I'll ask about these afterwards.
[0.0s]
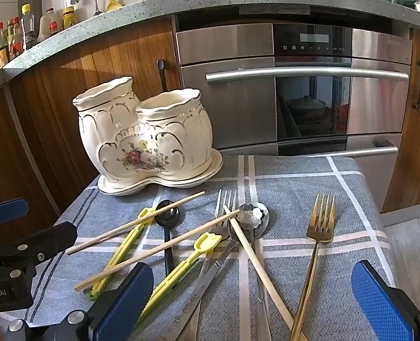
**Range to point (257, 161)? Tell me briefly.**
About 36.4 centimetres.

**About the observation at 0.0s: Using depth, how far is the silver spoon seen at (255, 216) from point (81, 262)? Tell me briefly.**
Just about 21.0 centimetres.

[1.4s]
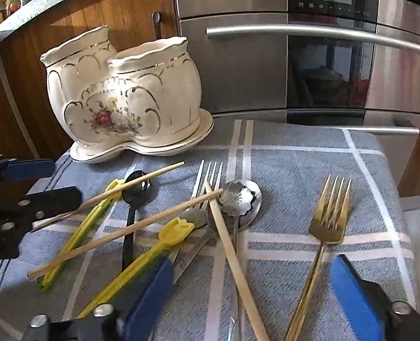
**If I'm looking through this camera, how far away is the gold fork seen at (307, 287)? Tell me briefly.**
Estimated at 12.6 centimetres.

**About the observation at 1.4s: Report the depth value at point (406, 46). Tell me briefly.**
Roughly 33.4 centimetres.

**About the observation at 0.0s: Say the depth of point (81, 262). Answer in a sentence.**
The depth is 25.0 centimetres.

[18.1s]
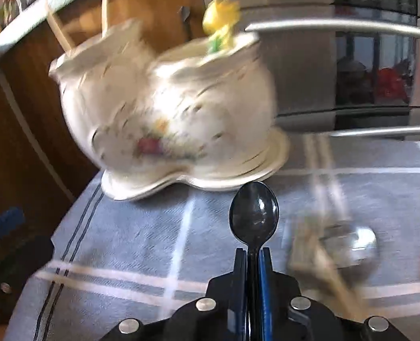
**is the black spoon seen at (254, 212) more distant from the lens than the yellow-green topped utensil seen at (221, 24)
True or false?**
False

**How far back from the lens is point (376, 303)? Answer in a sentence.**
Its depth is about 10.8 centimetres.

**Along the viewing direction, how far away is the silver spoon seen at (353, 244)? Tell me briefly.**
13.6 centimetres.

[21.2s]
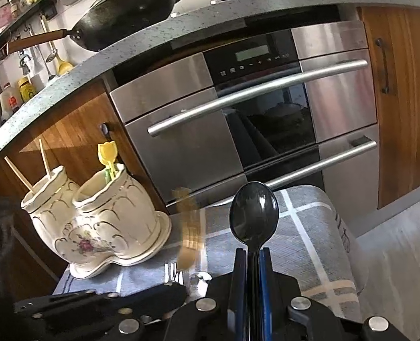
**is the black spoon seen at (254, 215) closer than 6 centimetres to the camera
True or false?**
False

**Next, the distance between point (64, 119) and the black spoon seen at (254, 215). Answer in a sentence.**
My estimate is 50.0 centimetres.

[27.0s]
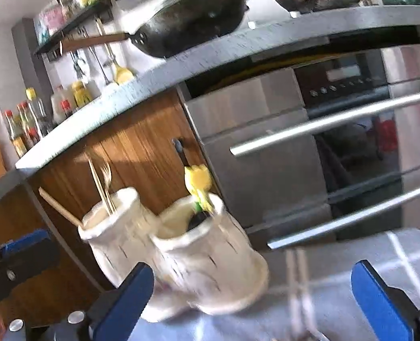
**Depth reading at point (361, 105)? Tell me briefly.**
Close to 40.1 centimetres.

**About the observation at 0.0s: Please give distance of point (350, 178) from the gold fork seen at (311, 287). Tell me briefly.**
Roughly 17.8 centimetres.

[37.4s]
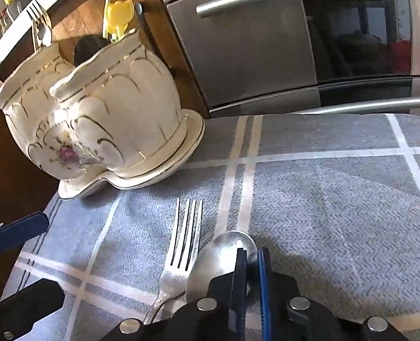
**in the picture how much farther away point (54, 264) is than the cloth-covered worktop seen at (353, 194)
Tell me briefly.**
About 6.9 centimetres.

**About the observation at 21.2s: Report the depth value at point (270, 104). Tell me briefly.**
Approximately 51.3 centimetres.

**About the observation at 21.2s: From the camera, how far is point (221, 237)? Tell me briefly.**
29.8 centimetres from the camera.

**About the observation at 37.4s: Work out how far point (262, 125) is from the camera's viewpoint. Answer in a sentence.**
The camera is 21.3 centimetres from point (262, 125).

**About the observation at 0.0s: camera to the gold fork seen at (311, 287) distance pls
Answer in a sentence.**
The camera is 17.6 centimetres from the gold fork seen at (311, 287).

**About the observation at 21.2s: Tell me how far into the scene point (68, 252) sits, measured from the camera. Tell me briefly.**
27.9 centimetres or so.

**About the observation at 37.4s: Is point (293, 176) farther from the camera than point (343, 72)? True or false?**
False

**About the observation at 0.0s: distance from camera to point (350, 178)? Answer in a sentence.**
I'd say 29.0 centimetres.

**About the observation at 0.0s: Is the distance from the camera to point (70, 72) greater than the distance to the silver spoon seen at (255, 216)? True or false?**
True

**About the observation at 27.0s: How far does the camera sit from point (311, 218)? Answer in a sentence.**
Point (311, 218) sits about 49.3 centimetres away.

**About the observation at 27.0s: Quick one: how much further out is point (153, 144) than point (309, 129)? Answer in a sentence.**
Point (153, 144) is 8.2 centimetres farther back.

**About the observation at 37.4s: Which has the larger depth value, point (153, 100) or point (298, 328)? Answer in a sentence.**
Point (153, 100) lies farther out.

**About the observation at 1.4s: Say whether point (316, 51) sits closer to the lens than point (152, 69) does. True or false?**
False

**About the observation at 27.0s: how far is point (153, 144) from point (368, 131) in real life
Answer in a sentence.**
I get 42.9 centimetres.

